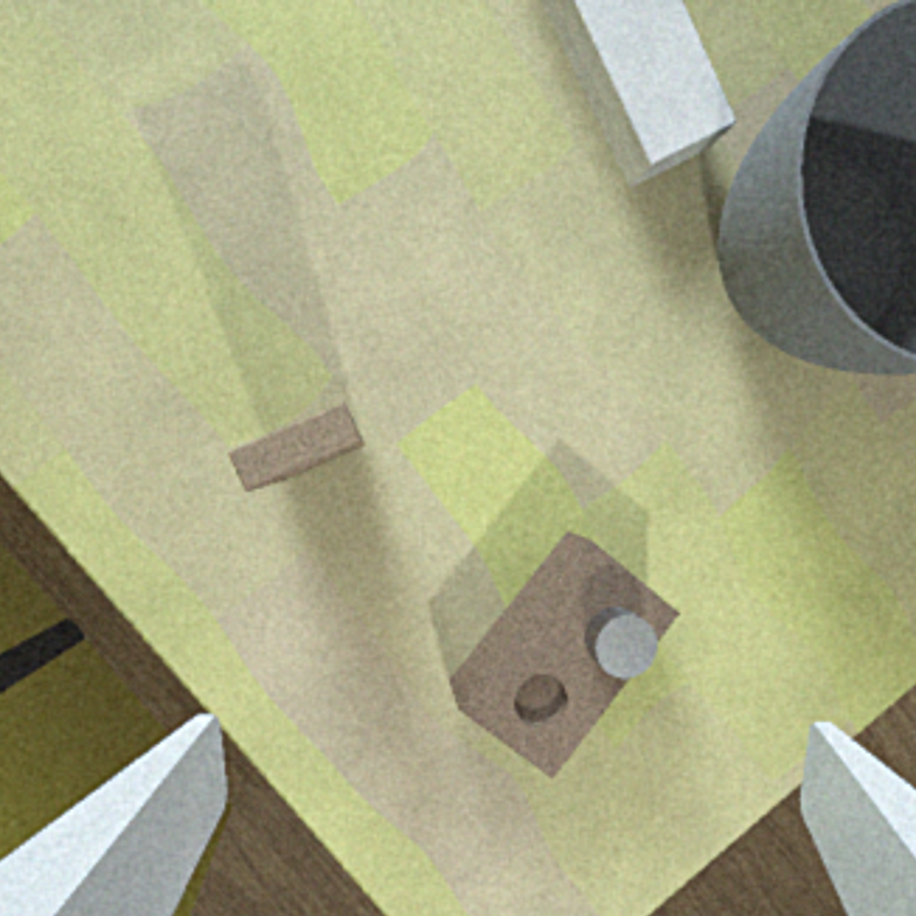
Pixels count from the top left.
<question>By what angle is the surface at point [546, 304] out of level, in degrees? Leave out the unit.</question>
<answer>0</answer>
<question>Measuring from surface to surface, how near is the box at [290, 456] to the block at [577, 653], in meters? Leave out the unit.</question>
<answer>0.108</answer>
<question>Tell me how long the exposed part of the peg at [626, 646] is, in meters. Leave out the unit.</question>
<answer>0.020</answer>
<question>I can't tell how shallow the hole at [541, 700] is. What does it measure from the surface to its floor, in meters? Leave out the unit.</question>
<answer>0.008</answer>
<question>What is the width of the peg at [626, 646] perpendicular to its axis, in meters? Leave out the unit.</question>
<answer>0.029</answer>
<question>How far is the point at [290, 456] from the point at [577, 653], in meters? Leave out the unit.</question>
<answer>0.169</answer>
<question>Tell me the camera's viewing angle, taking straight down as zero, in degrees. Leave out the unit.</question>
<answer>6</answer>
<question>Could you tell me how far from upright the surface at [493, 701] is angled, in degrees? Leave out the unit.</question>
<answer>89</answer>
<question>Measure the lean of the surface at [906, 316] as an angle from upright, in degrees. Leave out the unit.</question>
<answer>20</answer>
